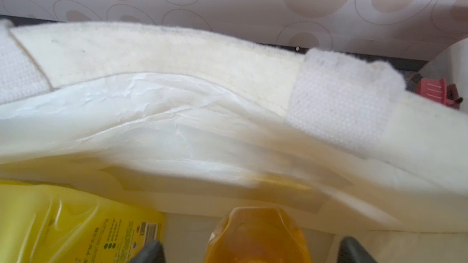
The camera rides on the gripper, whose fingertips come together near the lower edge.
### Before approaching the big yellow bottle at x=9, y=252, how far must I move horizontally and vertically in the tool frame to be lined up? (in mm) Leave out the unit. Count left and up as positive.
(128, -32)

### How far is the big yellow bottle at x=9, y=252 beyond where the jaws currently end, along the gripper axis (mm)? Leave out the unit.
22

